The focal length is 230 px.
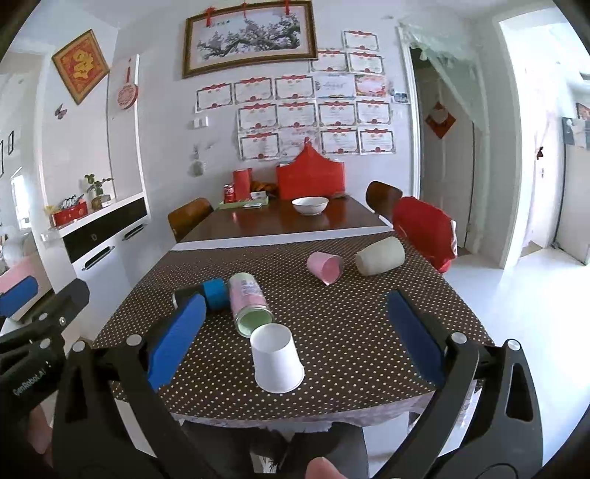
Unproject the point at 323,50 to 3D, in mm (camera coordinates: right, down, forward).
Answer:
(192, -1260, 1249)

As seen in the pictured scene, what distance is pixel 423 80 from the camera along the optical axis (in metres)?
1.898

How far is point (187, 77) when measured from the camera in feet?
4.153

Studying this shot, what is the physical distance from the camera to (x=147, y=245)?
59.37 inches

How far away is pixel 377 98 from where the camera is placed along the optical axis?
1381mm

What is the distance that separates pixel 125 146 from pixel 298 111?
140.0cm

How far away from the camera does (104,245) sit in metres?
1.024

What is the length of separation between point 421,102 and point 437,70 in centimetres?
87.8

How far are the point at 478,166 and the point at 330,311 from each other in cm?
225.5

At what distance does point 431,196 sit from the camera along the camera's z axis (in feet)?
7.770

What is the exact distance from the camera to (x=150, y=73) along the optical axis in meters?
1.207

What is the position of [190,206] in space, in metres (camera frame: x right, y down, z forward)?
(-0.591, -0.114, 1.169)

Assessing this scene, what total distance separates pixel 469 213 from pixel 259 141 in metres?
2.158

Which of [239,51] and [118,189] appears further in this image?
[118,189]

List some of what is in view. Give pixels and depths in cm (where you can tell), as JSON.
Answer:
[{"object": "dotted brown tablecloth", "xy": [350, 331], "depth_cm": 36.5}, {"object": "beige cup", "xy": [379, 261], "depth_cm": 49.7}, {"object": "pink cup", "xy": [326, 267], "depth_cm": 50.8}, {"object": "white paper cup", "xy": [277, 360], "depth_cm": 24.4}, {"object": "white bowl", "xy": [310, 205]}]

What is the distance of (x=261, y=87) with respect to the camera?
1.338 metres

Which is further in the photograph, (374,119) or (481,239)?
(481,239)

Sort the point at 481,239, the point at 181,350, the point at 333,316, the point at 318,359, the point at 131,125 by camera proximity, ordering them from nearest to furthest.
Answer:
1. the point at 181,350
2. the point at 318,359
3. the point at 333,316
4. the point at 131,125
5. the point at 481,239
